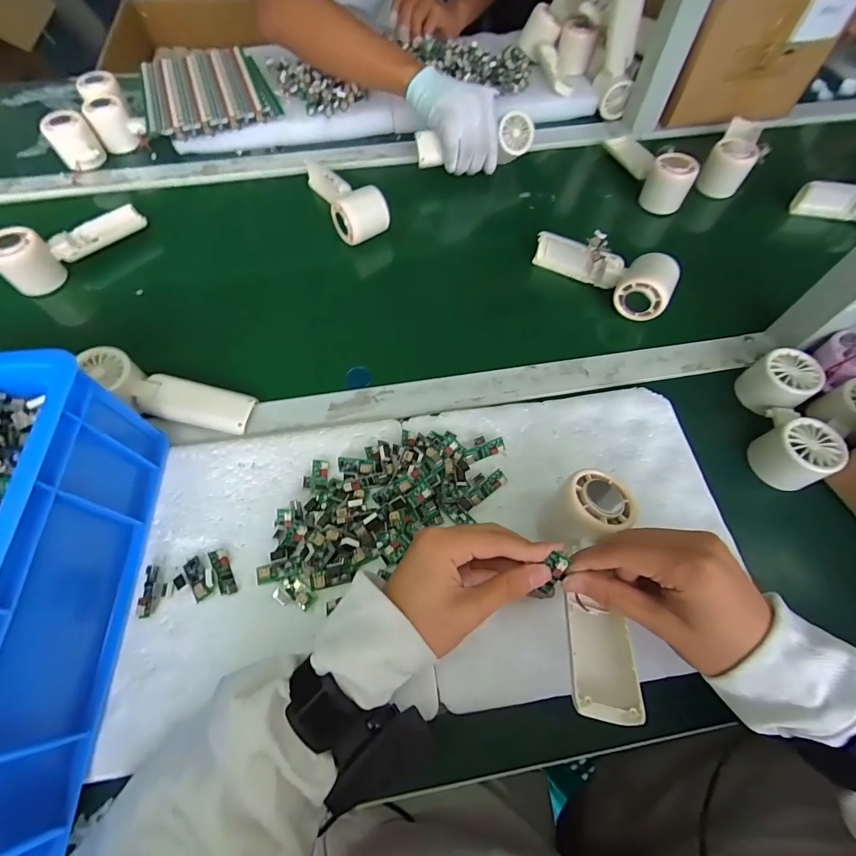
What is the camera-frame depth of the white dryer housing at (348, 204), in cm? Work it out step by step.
Opposite edges: (309, 161), (359, 244)
Actual size across the view ≈ 13.0 cm
Size in the image = √((359 − 309)² + (244 − 161)²) = 97 px
Focal length ≈ 420 px
Distance = focal length × actual size / size in the image = 420 × 13.0 / 97 = 56.3 cm
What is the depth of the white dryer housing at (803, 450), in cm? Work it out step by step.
Opposite edges: (755, 474), (837, 433)
Actual size across the view ≈ 8.8 cm
Size in the image = √((837 − 755)² + (474 − 433)²) = 92 px
Distance = focal length × actual size / size in the image = 420 × 8.8 / 92 = 40.2 cm
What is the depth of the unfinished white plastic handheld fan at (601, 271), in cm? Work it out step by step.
Opposite edges: (536, 248), (672, 295)
Actual size across the view ≈ 17.2 cm
Size in the image = √((672 − 536)² + (295 − 248)²) = 144 px
Distance = focal length × actual size / size in the image = 420 × 17.2 / 144 = 50.2 cm
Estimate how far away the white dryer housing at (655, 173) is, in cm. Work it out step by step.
Opposite edges: (603, 144), (699, 173)
Actual size across the view ≈ 13.7 cm
Size in the image = √((699 − 603)² + (173 − 144)²) = 100 px
Distance = focal length × actual size / size in the image = 420 × 13.7 / 100 = 57.5 cm
